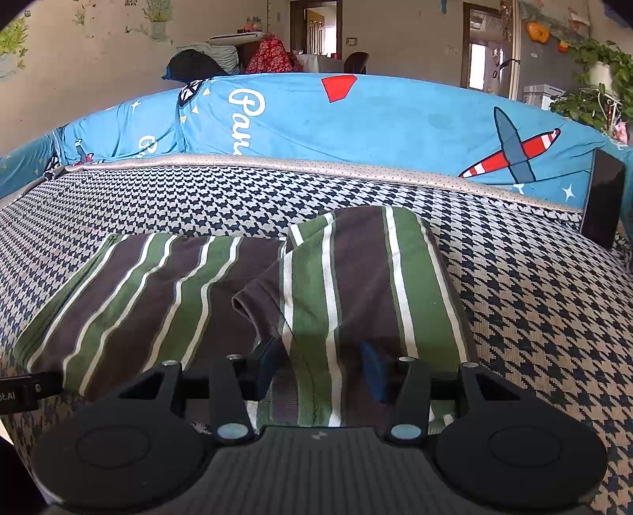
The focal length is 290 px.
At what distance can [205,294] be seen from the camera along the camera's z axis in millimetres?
222

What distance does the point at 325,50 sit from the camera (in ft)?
11.639

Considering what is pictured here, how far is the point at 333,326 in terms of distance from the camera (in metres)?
0.172

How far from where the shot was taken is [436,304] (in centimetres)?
17.0

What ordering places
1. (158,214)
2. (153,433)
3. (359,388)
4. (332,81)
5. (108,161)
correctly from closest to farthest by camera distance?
(153,433), (359,388), (158,214), (332,81), (108,161)

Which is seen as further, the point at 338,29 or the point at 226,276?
the point at 338,29

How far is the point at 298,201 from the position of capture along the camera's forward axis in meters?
0.369

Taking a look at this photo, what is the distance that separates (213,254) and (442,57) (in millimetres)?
4449

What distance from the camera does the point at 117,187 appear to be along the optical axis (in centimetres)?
47.8

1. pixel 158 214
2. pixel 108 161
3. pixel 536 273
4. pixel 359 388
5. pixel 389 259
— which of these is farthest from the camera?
pixel 108 161

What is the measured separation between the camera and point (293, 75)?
45.4 cm

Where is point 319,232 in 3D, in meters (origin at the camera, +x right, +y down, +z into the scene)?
(0.001, -0.032, 0.219)

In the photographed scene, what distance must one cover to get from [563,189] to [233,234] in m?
0.521

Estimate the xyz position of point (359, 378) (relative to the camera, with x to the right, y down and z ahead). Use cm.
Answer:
(2.1, 5.3, 14.5)

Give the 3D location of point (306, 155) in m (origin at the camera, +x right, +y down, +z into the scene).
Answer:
(-0.020, -0.211, 0.488)

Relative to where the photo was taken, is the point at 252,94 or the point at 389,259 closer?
the point at 389,259

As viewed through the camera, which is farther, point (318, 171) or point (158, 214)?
point (318, 171)

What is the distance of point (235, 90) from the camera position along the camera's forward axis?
0.482m

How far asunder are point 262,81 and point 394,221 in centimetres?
44.4

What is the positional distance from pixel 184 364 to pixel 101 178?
0.664 m

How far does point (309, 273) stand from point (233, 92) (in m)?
0.487

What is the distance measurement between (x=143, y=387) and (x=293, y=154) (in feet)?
1.610

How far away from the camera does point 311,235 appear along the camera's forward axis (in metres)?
0.220
